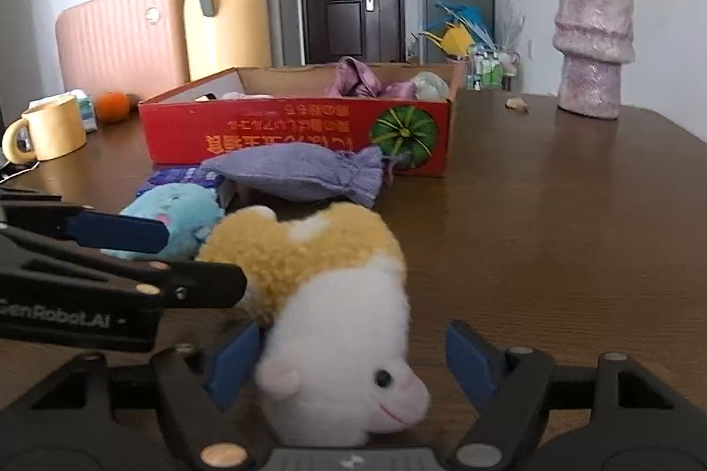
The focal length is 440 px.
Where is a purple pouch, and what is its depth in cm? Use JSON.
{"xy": [300, 172], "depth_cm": 31.7}
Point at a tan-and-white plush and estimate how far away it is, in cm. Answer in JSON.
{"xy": [335, 306], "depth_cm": 16.0}
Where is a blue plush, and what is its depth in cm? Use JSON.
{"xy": [177, 213], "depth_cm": 26.1}
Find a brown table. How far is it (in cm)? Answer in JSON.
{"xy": [557, 213], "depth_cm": 31.8}
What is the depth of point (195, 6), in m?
0.590
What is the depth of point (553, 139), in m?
0.489
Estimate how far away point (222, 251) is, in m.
0.205
